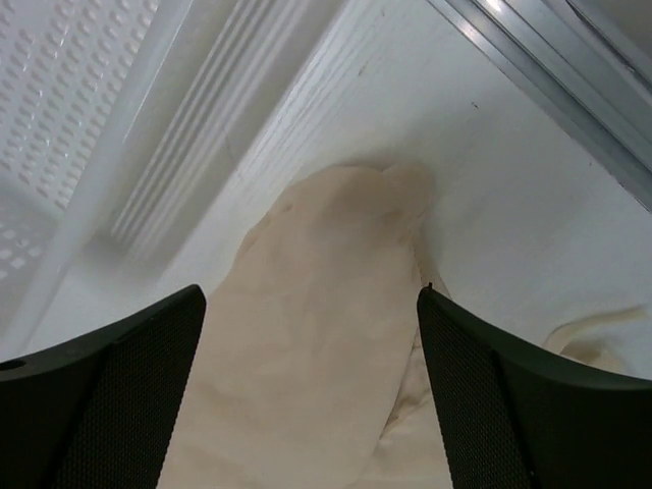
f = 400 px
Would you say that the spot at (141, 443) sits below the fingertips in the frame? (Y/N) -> Y.
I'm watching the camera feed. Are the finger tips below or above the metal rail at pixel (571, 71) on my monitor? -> Below.
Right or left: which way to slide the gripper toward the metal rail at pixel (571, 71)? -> Right.
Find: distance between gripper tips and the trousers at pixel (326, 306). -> 0.153 m.
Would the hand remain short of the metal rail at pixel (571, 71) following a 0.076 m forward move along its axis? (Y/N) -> Y.
